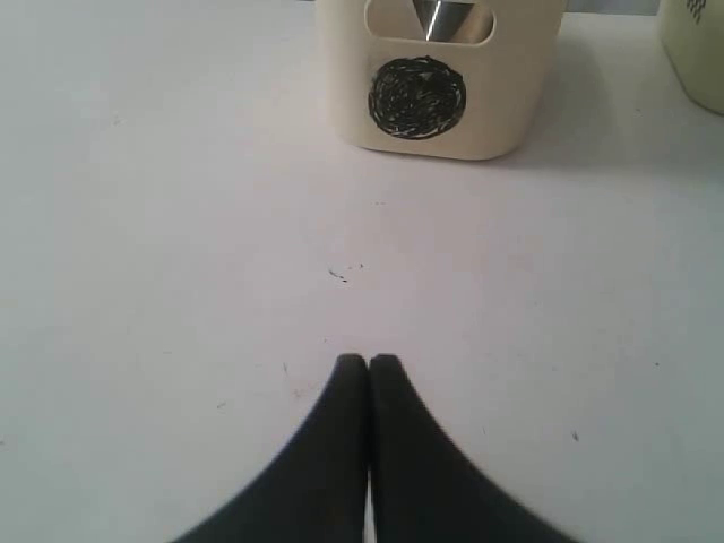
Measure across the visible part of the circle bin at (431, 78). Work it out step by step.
Real span: about 14.9 cm
Opposite edges: (327, 79), (543, 79)
Span in the image = 543 - 327 = 216 px
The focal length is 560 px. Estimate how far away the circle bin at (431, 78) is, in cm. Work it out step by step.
Distance from the camera = focal length * real span / span in the image = 560 * 14.9 / 216 = 38.6 cm
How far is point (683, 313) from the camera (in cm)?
31.5
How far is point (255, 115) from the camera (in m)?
0.475
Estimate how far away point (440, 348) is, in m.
0.293
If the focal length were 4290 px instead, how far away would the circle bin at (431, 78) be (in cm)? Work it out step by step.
Distance from the camera = focal length * real span / span in the image = 4290 * 14.9 / 216 = 295.9 cm
